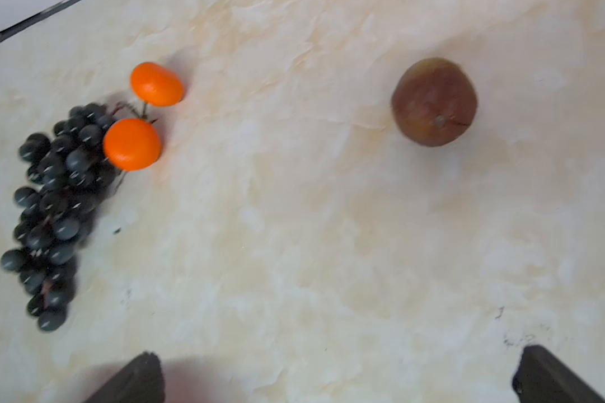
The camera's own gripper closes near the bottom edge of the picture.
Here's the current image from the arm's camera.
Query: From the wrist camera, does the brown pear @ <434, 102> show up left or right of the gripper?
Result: right
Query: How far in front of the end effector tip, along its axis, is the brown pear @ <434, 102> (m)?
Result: 0.148 m
